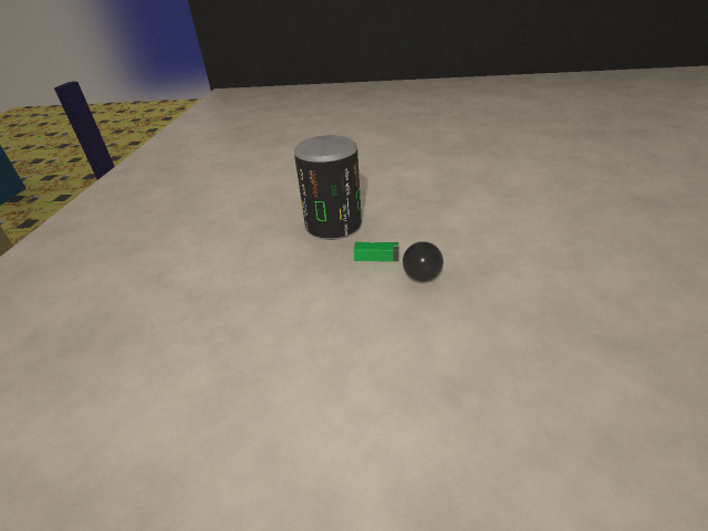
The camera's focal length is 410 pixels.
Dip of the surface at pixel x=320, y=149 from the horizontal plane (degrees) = 0
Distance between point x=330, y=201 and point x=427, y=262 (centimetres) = 14
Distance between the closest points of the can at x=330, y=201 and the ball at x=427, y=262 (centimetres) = 10
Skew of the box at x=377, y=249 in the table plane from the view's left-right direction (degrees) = 6
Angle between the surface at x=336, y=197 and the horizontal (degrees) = 90
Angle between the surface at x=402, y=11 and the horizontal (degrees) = 90
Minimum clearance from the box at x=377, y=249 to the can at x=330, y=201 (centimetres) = 3
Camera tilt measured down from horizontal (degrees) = 37
